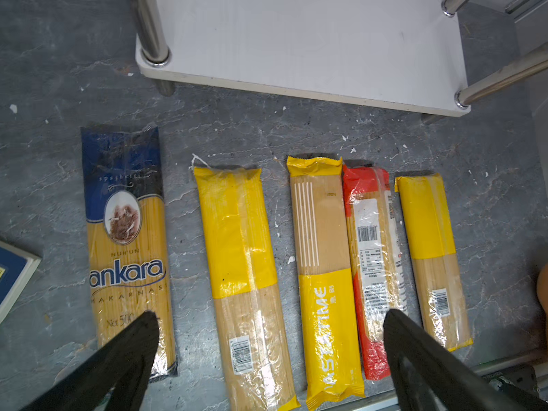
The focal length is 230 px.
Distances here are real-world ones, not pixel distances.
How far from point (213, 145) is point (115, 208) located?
0.139 meters

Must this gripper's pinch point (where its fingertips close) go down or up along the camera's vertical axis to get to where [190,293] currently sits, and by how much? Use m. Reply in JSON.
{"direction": "down", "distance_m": 0.057}

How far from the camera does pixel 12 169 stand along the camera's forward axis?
0.832ft

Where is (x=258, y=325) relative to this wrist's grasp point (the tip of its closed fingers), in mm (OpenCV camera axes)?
(-18, 90, 191)

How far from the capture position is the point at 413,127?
428 millimetres

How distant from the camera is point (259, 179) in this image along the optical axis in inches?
12.22

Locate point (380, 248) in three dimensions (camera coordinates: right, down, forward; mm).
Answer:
(158, 58, 345)

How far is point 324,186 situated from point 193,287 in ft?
0.714

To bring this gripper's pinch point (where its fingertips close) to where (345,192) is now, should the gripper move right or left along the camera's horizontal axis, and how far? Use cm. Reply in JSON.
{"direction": "right", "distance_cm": 11.1}

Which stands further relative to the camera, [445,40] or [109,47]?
[445,40]

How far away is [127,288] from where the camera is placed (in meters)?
0.249

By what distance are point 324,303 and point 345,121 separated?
0.271 meters

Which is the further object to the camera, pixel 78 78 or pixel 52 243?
pixel 78 78

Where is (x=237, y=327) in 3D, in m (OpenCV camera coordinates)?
(-0.045, 0.138, 0.284)

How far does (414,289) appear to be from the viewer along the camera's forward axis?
393mm

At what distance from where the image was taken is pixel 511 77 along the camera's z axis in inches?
12.22

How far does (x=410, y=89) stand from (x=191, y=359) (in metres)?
0.465

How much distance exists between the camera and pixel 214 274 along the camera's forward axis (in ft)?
0.941

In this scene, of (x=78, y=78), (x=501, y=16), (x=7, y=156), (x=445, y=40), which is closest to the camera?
(x=7, y=156)

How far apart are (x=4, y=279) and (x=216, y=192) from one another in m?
0.221

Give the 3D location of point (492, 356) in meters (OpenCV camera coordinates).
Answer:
(0.390, 0.252, 0.426)

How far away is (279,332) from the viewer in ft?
0.973

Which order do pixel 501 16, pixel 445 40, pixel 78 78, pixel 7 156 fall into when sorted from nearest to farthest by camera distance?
pixel 7 156
pixel 78 78
pixel 445 40
pixel 501 16

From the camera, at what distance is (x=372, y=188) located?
13.62 inches

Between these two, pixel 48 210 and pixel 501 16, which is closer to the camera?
pixel 48 210

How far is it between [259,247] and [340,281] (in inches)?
4.99

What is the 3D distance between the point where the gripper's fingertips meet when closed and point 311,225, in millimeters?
233
